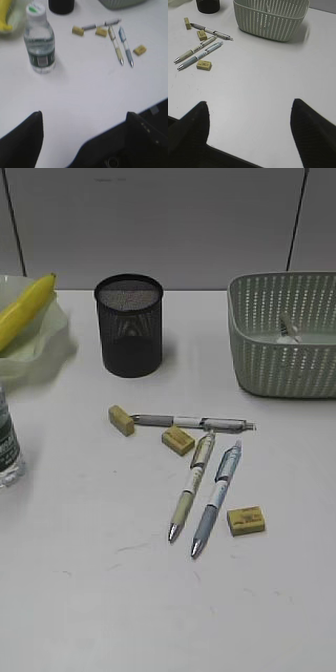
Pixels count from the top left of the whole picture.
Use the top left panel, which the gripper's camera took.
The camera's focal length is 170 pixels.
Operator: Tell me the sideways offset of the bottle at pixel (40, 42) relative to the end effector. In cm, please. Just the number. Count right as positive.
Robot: -7.6
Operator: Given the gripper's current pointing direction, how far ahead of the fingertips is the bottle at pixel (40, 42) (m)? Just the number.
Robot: 0.216
